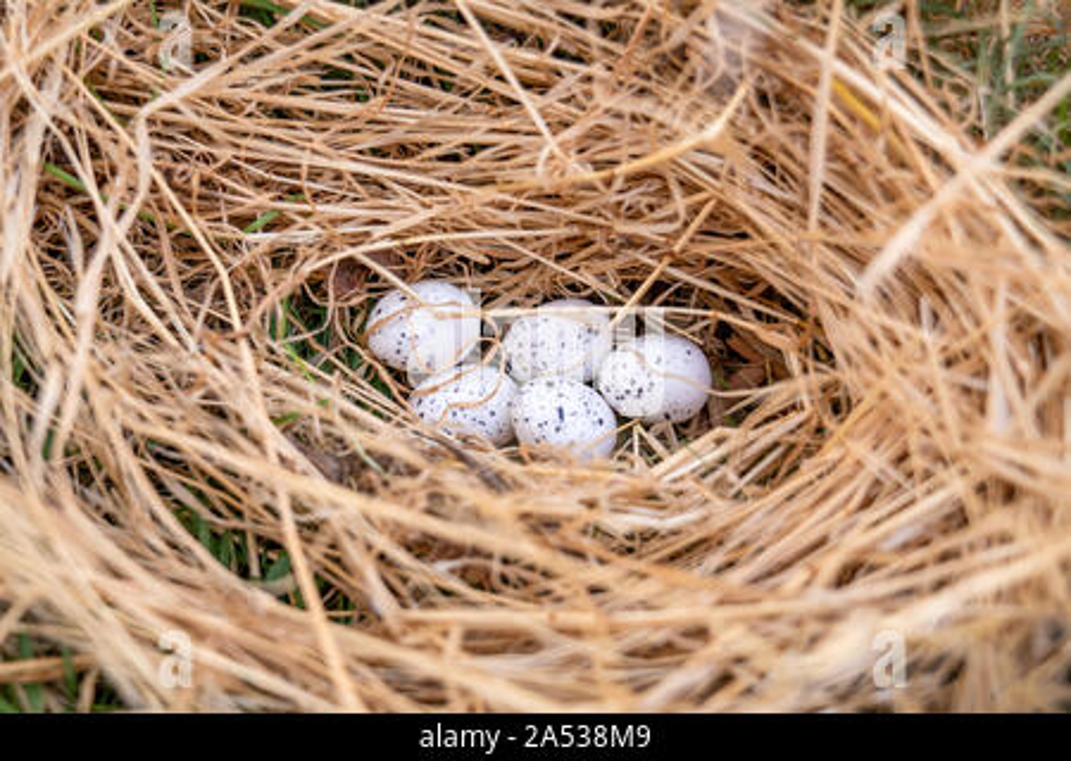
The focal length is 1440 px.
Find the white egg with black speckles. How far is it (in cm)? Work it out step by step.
Pixel: (655, 379)
Opposite edges: (596, 381), (710, 379)
Size in the image = sqrt((710 - 596)^2 + (381 - 379)^2) = 114 px
Real size: about 3.0 cm
Distance from the camera = focal length * real size / size in the image = 1440 * 3.0 / 114 = 37.9 cm
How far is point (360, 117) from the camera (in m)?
0.395
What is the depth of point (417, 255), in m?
0.400
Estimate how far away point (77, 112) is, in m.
0.376
